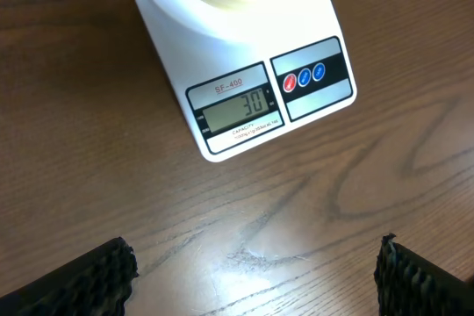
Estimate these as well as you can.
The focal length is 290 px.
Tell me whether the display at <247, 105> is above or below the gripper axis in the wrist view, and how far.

0.9 centimetres up

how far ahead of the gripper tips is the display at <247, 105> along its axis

15.4 centimetres

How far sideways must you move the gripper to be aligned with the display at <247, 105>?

0.8 centimetres left

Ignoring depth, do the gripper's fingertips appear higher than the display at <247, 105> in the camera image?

no

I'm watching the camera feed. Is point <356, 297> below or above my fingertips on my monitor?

below

